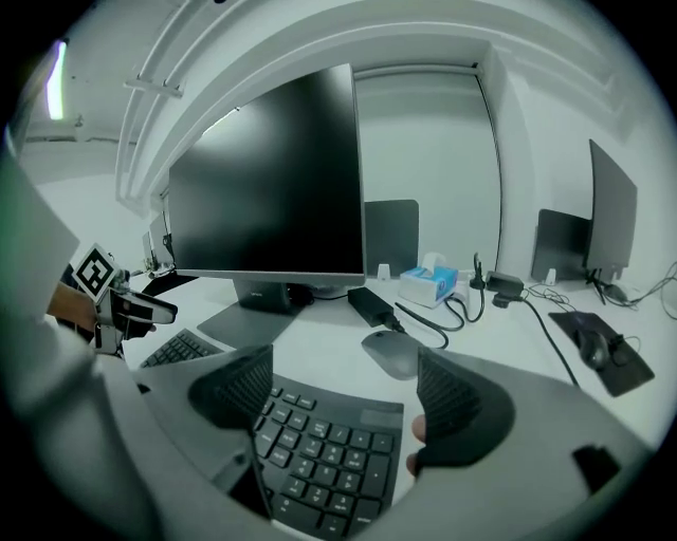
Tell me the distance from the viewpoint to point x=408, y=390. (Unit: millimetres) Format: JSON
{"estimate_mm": 160}
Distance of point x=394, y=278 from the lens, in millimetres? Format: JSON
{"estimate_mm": 513}
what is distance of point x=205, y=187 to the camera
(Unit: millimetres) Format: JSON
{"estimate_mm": 244}
